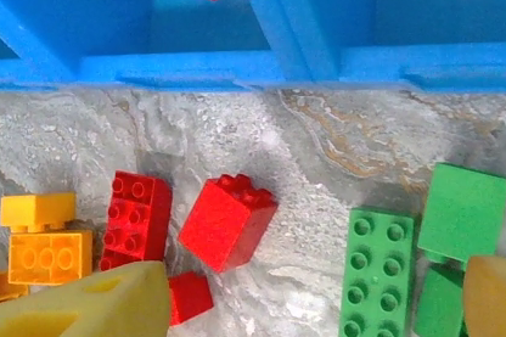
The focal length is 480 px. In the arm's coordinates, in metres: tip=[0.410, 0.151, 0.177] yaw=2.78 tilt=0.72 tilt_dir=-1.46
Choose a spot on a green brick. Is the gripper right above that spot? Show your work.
Green brick: at (381, 237)
Going straight down, the gripper lands at: (423, 230)
Offset right in the picture ≈ -0.023 m
Offset up in the picture ≈ -0.004 m
Picture right, in the arm's axes = (cos(yaw), sin(yaw)) = (cos(2.78), sin(2.78)) = (-0.935, 0.354)
Picture up, in the arm's axes = (-sin(yaw), cos(yaw)) = (-0.354, -0.935)
Move = offset right × picture right + offset up × picture up = -0.023 × (-0.935, 0.354) + (-0.004) × (-0.354, -0.935) = (0.023, -0.004) m
Target = tip + move = (0.410, 0.151) + (0.023, -0.004) = (0.433, 0.147) m
Length of the move = √(0.023² + (-0.004)²) = 0.023 m
Lined up (within 0.02 m)? 0.023 ≥ 0.02, so no
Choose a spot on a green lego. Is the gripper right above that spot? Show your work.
Green lego: at (440, 329)
Going straight down, the gripper lands at: (423, 230)
Offset right in the picture ≈ 0.003 m
Offset up in the picture ≈ -0.043 m
Picture right, in the arm's axes = (cos(yaw), sin(yaw)) = (cos(2.78), sin(2.78)) = (-0.935, 0.354)
Picture up, in the arm's axes = (-sin(yaw), cos(yaw)) = (-0.354, -0.935)
Move = offset right × picture right + offset up × picture up = 0.003 × (-0.935, 0.354) + (-0.043) × (-0.354, -0.935) = (0.012, 0.041) m
Target = tip + move = (0.410, 0.151) + (0.012, 0.041) = (0.422, 0.192) m
Length of the move = √(0.012² + 0.041²) = 0.043 m
Lined up (within 0.02 m)? 0.043 ≥ 0.02, so no
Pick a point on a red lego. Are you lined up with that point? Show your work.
Red lego: at (228, 222)
Going straight down, the gripper lands at: (423, 230)
Offset right in the picture ≈ -0.099 m
Offset up in the picture ≈ 0.003 m
Picture right, in the arm's axes = (cos(yaw), sin(yaw)) = (cos(2.78), sin(2.78)) = (-0.935, 0.354)
Picture up, in the arm's axes = (-sin(yaw), cos(yaw)) = (-0.354, -0.935)
Move = offset right × picture right + offset up × picture up = -0.099 × (-0.935, 0.354) + 0.003 × (-0.354, -0.935) = (0.092, -0.038) m
Target = tip + move = (0.410, 0.151) + (0.092, -0.038) = (0.502, 0.113) m
Length of the move = √(0.092² + (-0.038)²) = 0.100 m
Lined up (within 0.02 m)? 0.100 ≥ 0.02, so no
